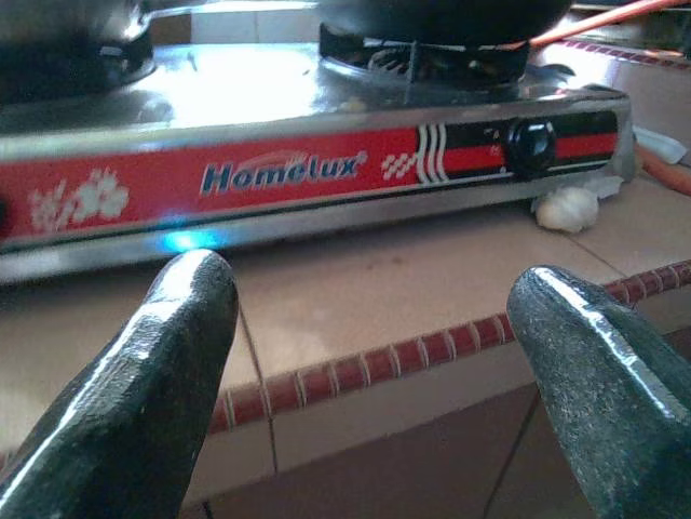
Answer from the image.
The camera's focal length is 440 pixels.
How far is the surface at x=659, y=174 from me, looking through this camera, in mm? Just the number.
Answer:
476
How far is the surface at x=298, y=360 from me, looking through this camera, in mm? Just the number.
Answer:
249
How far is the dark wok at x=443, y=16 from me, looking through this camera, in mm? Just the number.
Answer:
366
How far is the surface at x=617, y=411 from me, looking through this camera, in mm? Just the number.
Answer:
65
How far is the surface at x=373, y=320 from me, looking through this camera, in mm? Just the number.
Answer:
278
